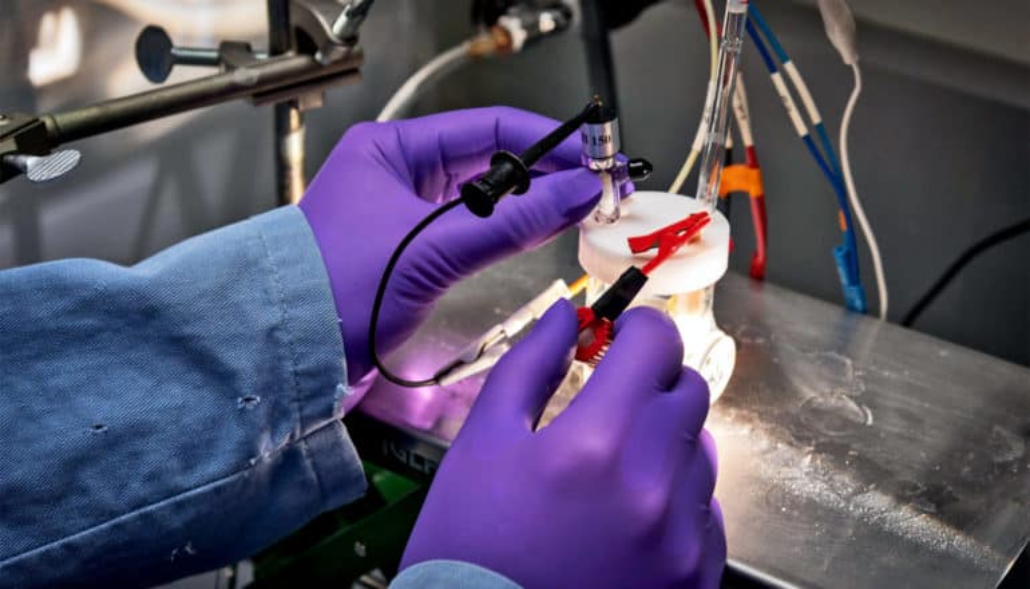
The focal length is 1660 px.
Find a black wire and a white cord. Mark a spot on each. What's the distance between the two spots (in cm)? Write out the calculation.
Black wire: at (383, 295), depth ≈ 66.4 cm
White cord: at (856, 196), depth ≈ 88.2 cm
Gap across the image ≈ 24.1 cm
Depth gap = 88.2 - 66.4 = 21.8 cm
Distance = √(gap across the image² + depth gap²) = √(24.1² + 21.8²) = 32.5 cm
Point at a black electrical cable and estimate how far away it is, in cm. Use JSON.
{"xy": [480, 206], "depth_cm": 61.7}
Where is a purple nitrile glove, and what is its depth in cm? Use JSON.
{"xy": [412, 190], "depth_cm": 70.7}
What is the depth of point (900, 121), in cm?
85.8
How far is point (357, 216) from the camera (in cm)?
67.6
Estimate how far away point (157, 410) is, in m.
0.640
